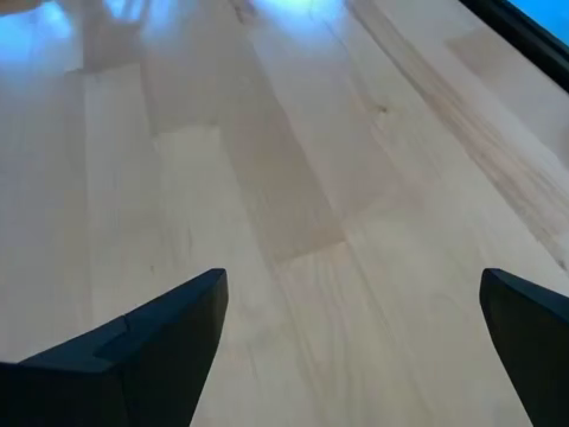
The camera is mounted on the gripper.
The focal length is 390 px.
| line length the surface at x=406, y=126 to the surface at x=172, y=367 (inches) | 8.8 |
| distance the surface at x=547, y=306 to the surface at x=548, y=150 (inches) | 7.7 |
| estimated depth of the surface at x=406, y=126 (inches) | 10.0 |
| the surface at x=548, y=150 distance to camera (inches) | 8.9 |
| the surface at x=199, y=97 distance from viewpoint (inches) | 11.7 |
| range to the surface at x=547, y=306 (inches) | 3.0 |
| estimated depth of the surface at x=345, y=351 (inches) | 7.0 |
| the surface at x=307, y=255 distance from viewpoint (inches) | 8.2 |
